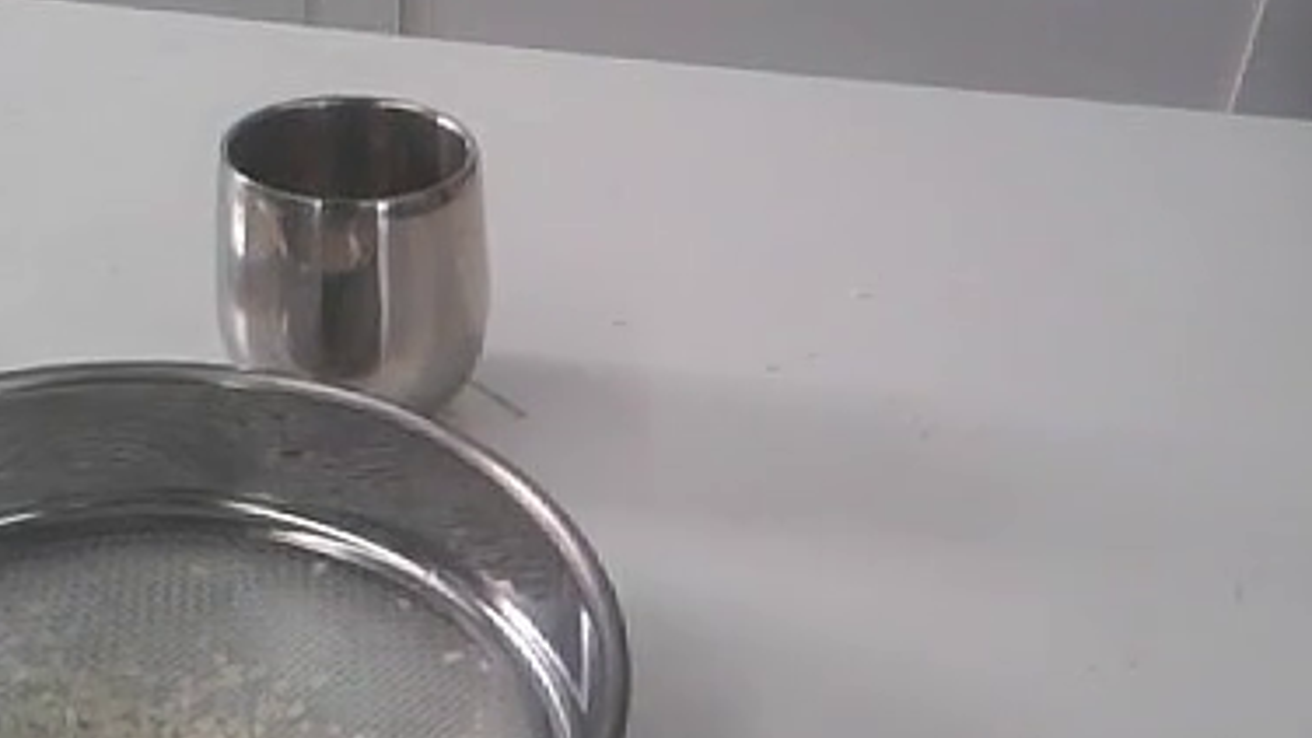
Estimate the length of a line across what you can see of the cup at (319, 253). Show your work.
Physical size ≈ 7.2 cm
Edges: (218, 253), (484, 253)
Apparent size = 484 − 218 = 266 px
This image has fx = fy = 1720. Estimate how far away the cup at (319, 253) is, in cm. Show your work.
Depth = focal length × physical size ÷ apparent size = 1720 × 7.2 ÷ 266 = 46.6 cm
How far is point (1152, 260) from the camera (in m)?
0.61
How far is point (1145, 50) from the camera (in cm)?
112.8
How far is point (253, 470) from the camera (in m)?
0.44
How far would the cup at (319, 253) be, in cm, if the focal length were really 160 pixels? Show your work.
Depth = focal length × physical size ÷ apparent size = 160 × 7.2 ÷ 266 = 4.3 cm
